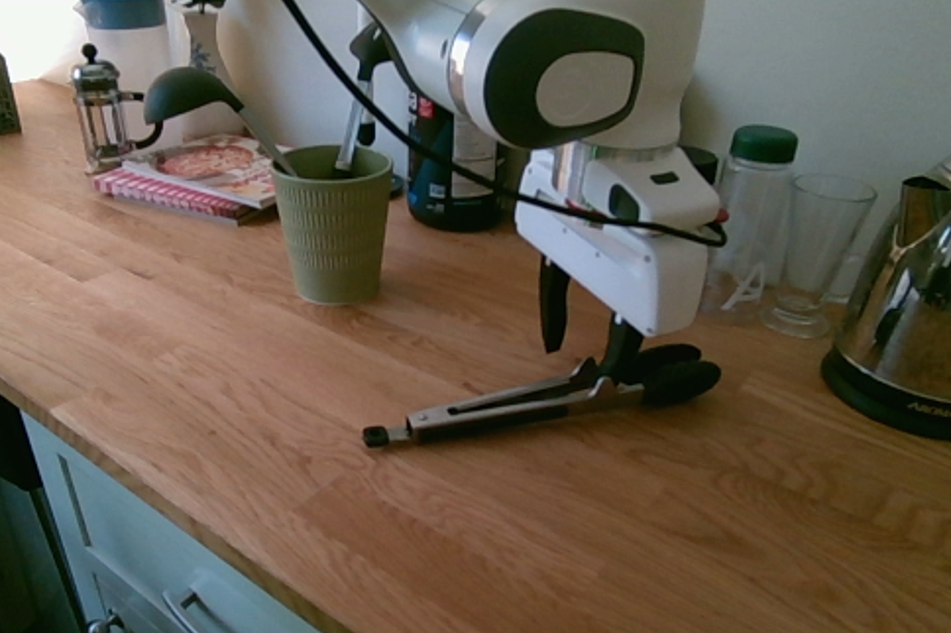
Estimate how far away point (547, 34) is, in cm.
44.7
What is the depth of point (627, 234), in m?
0.537
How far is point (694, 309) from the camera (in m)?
0.548
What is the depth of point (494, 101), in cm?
46.6
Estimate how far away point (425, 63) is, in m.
0.525
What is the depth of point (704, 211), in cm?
52.1
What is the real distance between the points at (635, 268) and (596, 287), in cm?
5.0
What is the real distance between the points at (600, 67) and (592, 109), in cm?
2.5
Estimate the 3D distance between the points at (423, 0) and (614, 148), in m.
0.165
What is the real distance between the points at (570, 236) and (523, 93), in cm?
18.3
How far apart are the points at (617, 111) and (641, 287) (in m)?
0.128
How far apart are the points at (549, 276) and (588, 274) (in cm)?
7.1
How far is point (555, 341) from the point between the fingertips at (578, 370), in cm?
4.0
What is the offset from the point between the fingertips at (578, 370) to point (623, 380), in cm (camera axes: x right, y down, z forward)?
2.7, 0.7, -4.7
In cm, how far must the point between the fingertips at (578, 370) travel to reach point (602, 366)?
5.6
